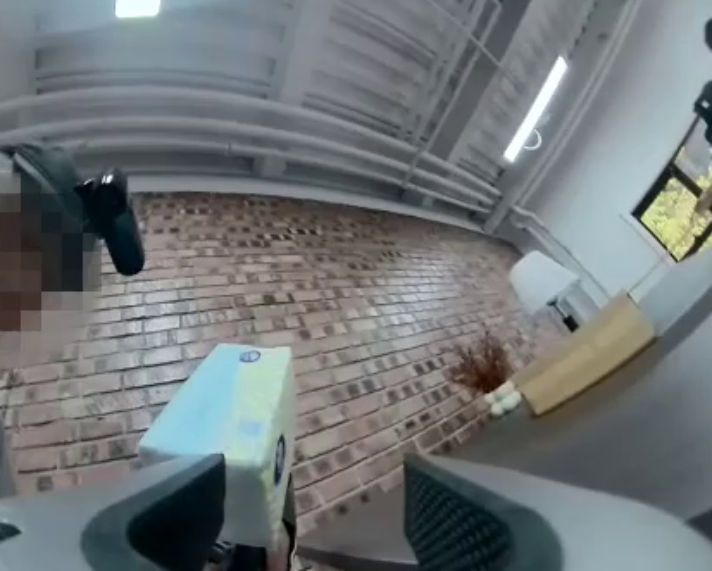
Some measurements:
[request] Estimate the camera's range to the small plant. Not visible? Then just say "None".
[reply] 2.3 ft.
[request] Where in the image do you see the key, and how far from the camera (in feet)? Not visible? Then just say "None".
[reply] None
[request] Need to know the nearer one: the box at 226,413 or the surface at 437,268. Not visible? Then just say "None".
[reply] The box at 226,413.
